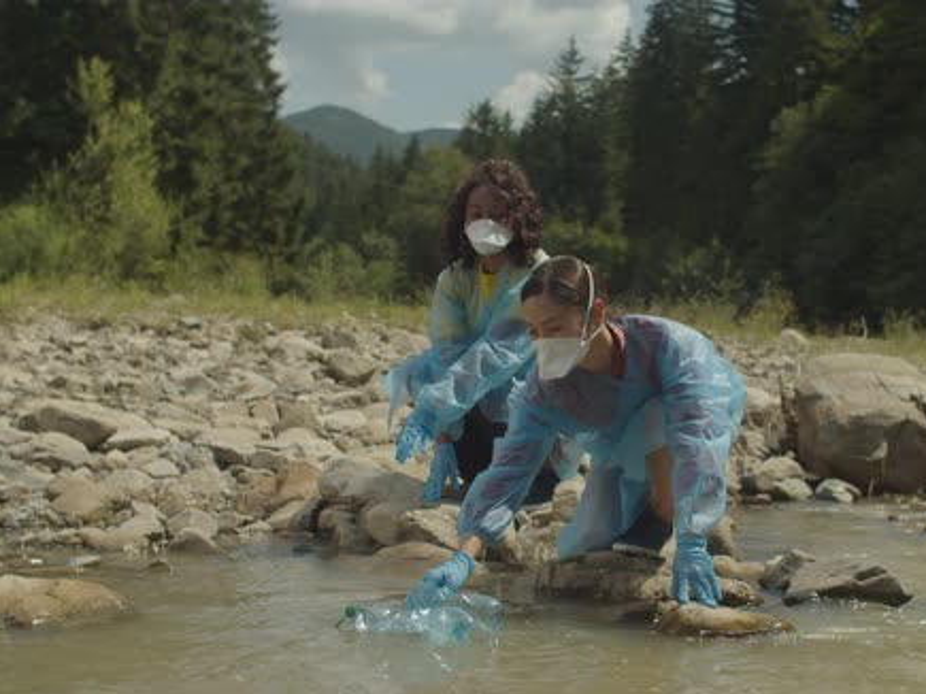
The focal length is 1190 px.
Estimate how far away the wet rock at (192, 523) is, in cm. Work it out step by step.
Edges: (166, 521), (218, 524)
True size: about 19.0 cm
Apparent size = sqrt((218 - 166)^2 + (524 - 521)^2) = 52 px
Depth = focal length * true size / apparent size = 1190 * 19.0 / 52 = 434.8 cm
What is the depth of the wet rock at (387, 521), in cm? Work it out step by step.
Edges: (360, 509), (411, 509)
True size: about 18.2 cm
Apparent size = 411 - 360 = 51 px
Depth = focal length * true size / apparent size = 1190 * 18.2 / 51 = 424.7 cm
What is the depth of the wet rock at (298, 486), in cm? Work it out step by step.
Edges: (274, 483), (318, 483)
True size: about 18.1 cm
Apparent size = 318 - 274 = 44 px
Depth = focal length * true size / apparent size = 1190 * 18.1 / 44 = 489.5 cm
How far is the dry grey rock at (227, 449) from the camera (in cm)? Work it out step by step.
Edges: (196, 437), (260, 440)
True size: about 28.5 cm
Apparent size = sqrt((260 - 196)^2 + (440 - 437)^2) = 64 px
Depth = focal length * true size / apparent size = 1190 * 28.5 / 64 = 529.9 cm
